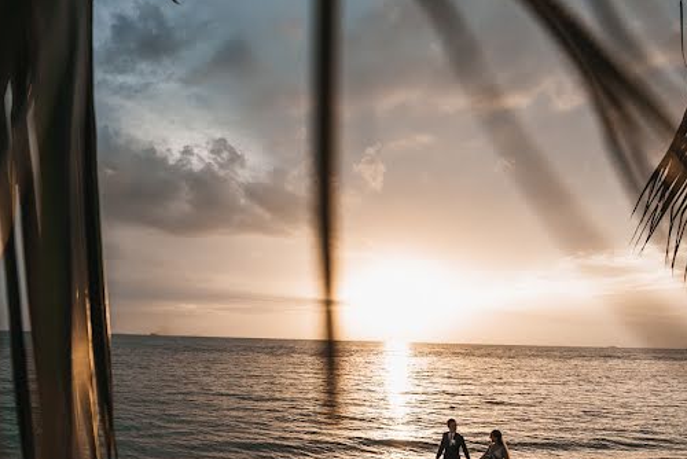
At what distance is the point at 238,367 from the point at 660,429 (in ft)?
139

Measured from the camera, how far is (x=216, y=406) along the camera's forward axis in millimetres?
35858

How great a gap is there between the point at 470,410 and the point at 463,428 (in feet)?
26.6

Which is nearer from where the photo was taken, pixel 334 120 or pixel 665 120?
pixel 334 120

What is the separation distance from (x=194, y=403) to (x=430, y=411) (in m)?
13.1

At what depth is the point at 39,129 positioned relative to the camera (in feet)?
1.18

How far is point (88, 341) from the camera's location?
407mm

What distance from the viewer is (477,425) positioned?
3502cm

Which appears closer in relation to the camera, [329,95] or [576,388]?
[329,95]

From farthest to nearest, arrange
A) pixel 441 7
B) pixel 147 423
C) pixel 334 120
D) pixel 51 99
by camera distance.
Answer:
1. pixel 147 423
2. pixel 441 7
3. pixel 334 120
4. pixel 51 99

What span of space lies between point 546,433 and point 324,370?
3260cm

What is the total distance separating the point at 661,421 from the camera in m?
36.7

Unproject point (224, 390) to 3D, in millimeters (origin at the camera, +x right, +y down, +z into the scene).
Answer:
(-7580, 10197, 44386)

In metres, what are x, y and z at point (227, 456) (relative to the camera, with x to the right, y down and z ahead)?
(-3.71, 7.20, 22.24)

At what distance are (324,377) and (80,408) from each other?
0.17 metres

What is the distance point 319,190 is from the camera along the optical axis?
45 centimetres

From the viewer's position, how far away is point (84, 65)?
403 millimetres

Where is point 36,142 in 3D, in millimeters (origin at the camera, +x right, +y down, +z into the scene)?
(-166, -47, 368)

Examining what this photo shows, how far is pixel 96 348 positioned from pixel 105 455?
0.26 ft

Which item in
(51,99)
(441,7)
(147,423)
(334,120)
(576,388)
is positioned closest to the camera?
(51,99)

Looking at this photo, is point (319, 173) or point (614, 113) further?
point (614, 113)

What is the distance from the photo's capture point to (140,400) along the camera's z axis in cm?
3649

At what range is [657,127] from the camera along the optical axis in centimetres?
58
